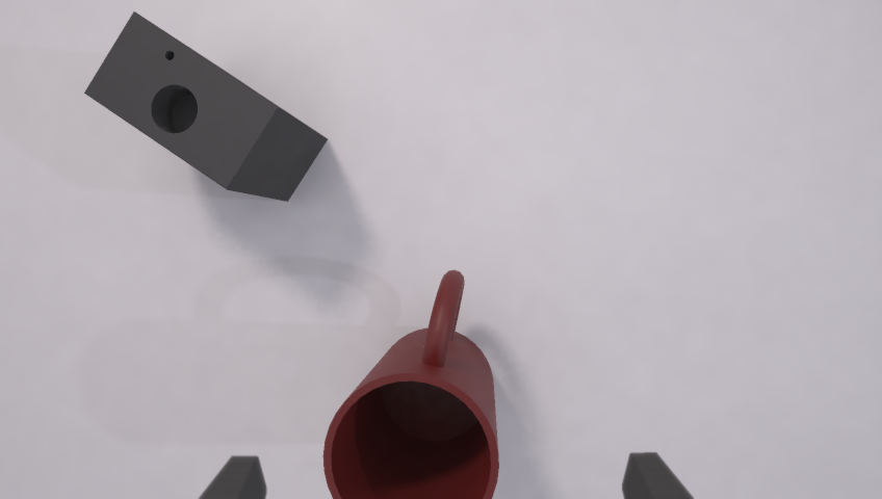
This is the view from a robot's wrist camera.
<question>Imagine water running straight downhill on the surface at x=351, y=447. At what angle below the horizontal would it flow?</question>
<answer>90 deg</answer>
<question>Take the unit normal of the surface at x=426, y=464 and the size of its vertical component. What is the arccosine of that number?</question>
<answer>90 deg</answer>
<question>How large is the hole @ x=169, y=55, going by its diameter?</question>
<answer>4 mm</answer>
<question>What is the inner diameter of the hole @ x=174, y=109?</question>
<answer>21 mm</answer>
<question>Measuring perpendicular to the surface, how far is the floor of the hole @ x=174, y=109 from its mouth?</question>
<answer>16 mm</answer>
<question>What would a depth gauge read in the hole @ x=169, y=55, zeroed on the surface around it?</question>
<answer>5 mm</answer>
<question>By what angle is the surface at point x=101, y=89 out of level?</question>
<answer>0 deg</answer>
